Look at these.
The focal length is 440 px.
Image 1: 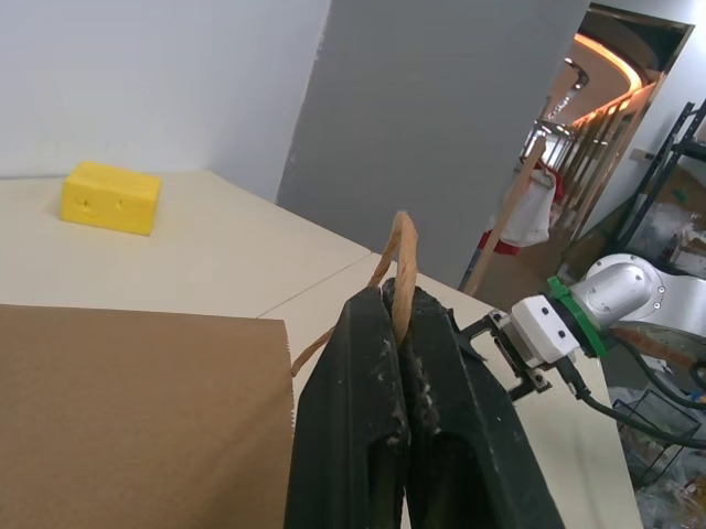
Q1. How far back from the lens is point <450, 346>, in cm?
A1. 6.7 cm

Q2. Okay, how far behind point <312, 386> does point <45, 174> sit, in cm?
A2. 48.9 cm

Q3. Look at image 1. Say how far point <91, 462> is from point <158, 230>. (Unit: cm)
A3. 47.8 cm

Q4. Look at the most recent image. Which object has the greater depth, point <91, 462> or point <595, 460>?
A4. point <595, 460>

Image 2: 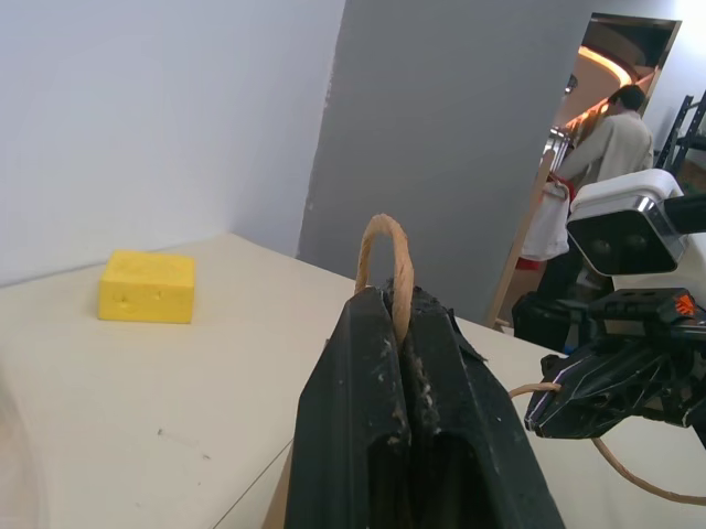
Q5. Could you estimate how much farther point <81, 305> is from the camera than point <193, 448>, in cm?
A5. 14.2 cm

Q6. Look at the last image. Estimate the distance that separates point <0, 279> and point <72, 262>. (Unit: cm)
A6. 7.8 cm

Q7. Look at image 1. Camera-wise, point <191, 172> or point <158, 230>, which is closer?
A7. point <158, 230>

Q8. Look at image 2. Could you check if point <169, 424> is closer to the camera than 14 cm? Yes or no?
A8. no

